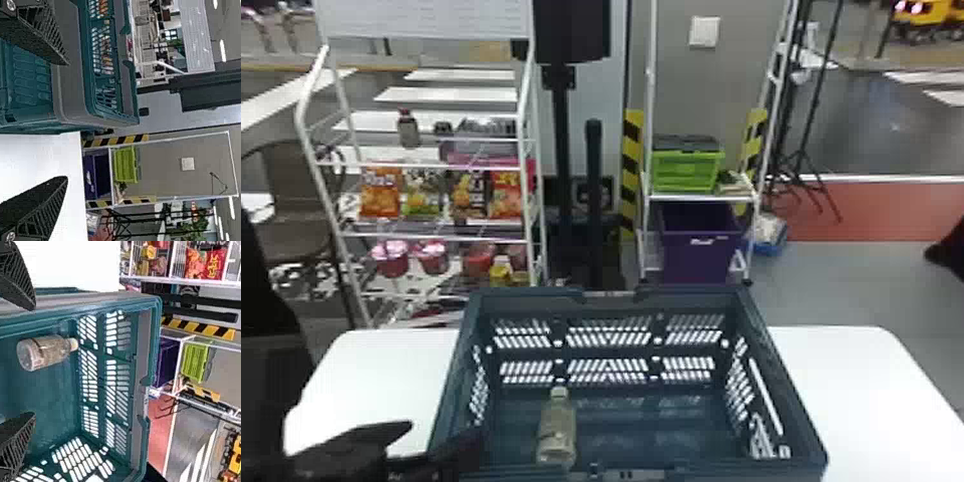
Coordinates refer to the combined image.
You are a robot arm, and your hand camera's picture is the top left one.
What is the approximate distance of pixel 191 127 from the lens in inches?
89.08

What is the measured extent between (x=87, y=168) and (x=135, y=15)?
128.2cm

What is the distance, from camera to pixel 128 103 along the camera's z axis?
0.593 m

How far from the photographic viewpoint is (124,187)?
212.5cm

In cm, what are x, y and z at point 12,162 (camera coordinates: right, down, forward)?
(-21.8, 8.5, 48.5)

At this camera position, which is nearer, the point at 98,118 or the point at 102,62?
the point at 98,118

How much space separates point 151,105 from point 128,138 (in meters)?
0.436

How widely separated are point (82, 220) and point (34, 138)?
35.0cm

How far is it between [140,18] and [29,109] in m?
1.517

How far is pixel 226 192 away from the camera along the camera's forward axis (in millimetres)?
1941

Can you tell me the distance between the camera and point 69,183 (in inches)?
27.04

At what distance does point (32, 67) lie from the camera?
1.137 feet

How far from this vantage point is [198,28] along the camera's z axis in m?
1.564

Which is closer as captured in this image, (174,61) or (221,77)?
(221,77)

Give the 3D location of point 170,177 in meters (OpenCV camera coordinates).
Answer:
(0.516, 0.588, 2.211)

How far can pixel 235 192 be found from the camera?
6.163 feet

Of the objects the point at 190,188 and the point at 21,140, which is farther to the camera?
the point at 190,188
